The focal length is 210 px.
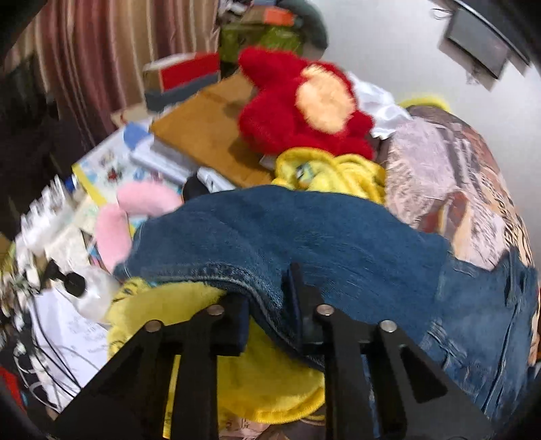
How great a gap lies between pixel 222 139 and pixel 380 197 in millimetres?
281

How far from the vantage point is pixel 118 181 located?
377 millimetres

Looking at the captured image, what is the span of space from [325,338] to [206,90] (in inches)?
21.59

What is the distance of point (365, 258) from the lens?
154 mm

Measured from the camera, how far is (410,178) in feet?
0.933

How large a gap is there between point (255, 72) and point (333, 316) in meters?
0.360

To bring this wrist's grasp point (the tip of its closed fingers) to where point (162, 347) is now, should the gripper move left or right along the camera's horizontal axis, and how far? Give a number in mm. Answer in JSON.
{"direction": "left", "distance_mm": 39}

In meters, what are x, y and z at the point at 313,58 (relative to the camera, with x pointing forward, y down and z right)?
(1.195, -1.188, 0.315)

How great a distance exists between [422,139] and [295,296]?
471mm

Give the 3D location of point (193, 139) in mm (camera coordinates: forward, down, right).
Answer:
(348, -146, -145)

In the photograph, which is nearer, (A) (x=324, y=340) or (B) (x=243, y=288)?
(A) (x=324, y=340)

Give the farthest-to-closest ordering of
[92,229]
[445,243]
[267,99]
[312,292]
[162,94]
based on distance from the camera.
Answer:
1. [162,94]
2. [92,229]
3. [267,99]
4. [445,243]
5. [312,292]

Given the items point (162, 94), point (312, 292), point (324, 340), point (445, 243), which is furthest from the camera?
point (162, 94)

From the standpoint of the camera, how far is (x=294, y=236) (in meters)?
0.157

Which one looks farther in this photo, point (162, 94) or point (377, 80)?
point (377, 80)

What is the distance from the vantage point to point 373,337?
2.48 inches

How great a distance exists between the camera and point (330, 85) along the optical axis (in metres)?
0.308

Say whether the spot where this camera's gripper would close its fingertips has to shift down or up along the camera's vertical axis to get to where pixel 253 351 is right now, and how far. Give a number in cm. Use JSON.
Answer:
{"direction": "down", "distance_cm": 4.4}

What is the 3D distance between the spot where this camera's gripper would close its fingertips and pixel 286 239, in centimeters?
3.2

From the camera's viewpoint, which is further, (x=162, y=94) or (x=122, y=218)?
(x=162, y=94)

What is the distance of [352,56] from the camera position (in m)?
1.018

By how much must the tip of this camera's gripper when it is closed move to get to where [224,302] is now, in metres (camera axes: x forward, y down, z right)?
(-0.043, 0.003, -0.021)

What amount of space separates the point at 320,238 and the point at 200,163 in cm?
26.5

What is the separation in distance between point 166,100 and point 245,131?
1.767 feet

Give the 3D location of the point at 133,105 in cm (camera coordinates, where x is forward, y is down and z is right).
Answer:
(90.5, -67.7, -82.7)

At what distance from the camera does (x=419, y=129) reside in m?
0.366

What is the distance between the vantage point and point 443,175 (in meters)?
0.323
